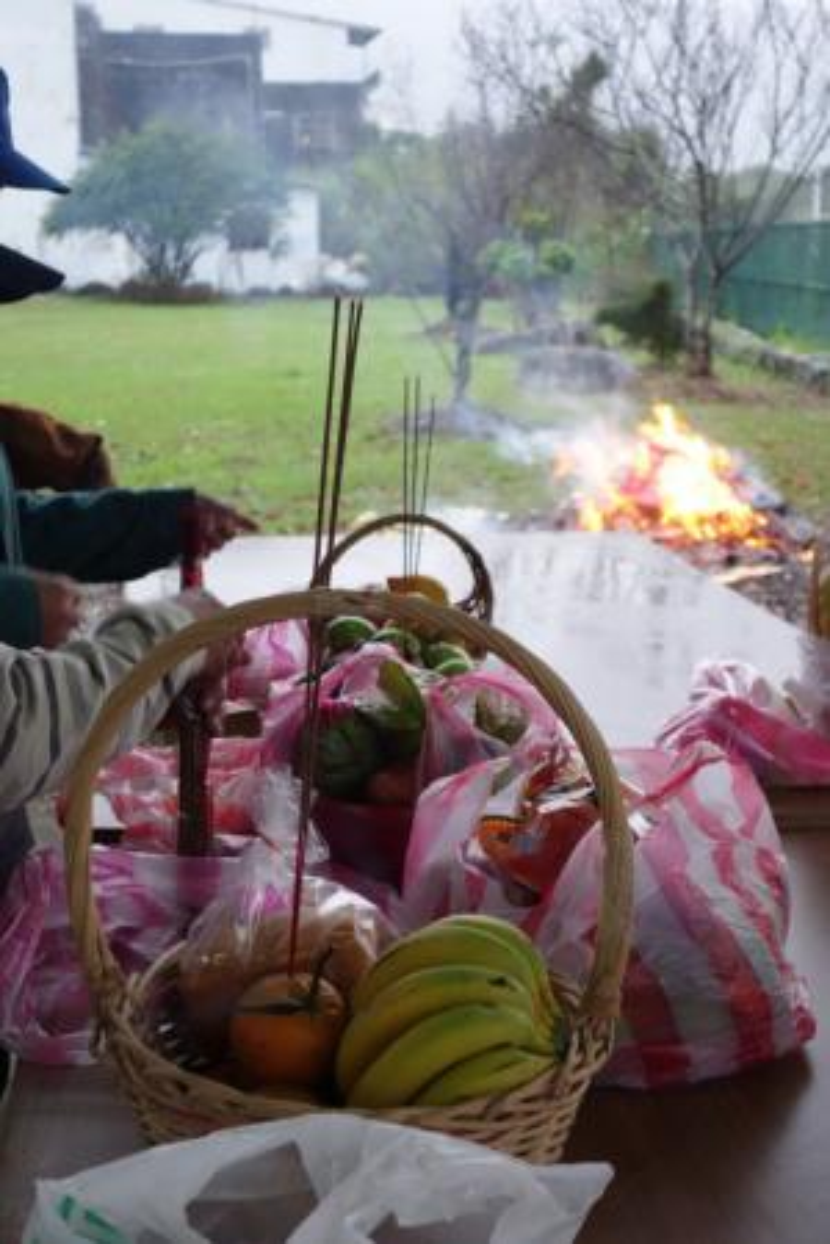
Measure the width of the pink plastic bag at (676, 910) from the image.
0.9 ft
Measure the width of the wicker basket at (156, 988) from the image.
1.0 ft
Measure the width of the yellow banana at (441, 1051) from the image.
0.1 ft
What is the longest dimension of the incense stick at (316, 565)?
1.4 ft
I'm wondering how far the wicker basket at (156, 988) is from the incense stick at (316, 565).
1.0 ft
